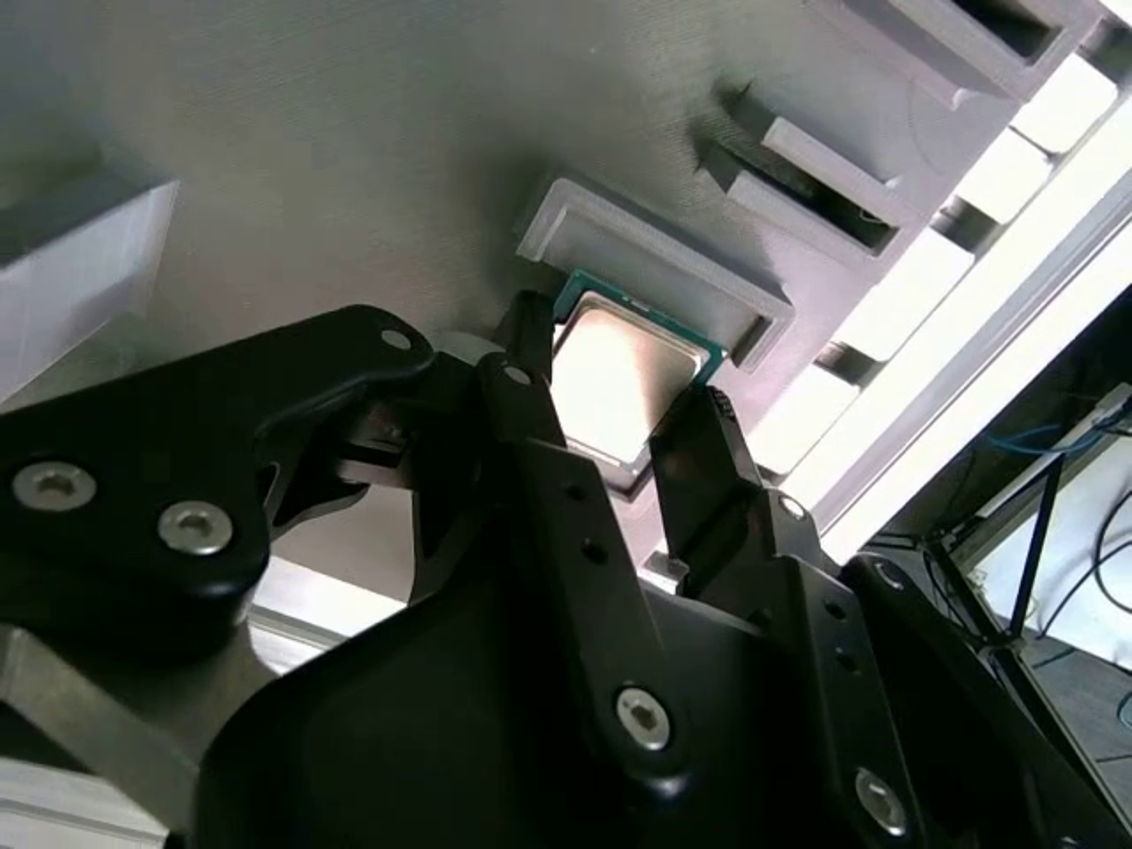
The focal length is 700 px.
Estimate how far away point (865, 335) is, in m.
0.169
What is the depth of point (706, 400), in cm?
15.2
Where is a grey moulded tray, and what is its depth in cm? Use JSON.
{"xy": [584, 229], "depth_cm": 13.7}
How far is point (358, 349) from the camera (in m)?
0.104
